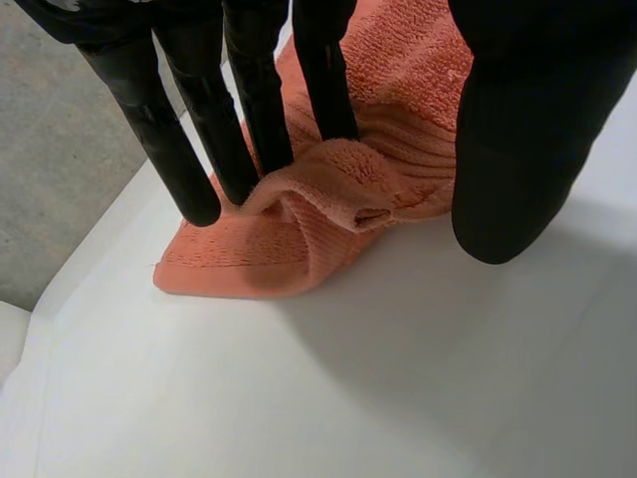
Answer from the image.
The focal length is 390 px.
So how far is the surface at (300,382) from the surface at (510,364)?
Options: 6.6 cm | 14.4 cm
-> 6.6 cm
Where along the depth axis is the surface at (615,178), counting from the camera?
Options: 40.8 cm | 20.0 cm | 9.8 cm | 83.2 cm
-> 9.8 cm
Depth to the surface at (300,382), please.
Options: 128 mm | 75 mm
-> 128 mm
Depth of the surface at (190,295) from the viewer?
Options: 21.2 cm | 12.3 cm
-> 21.2 cm
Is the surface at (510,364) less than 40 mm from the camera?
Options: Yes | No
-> No
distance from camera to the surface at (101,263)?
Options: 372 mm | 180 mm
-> 372 mm
